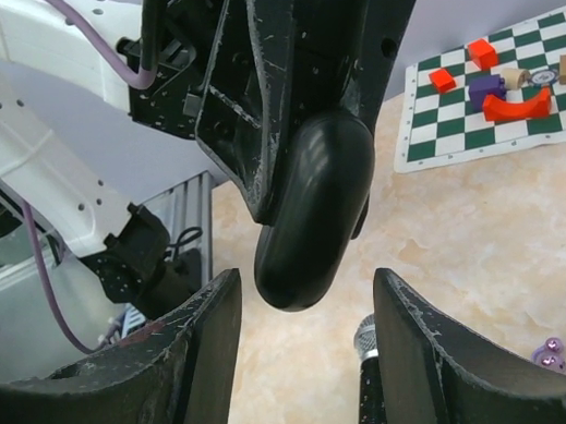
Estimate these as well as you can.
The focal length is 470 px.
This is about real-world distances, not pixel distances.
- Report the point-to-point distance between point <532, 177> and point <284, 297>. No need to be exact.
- 44cm
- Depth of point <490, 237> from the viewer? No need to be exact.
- 46cm
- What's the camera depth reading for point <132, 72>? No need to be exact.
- 31cm
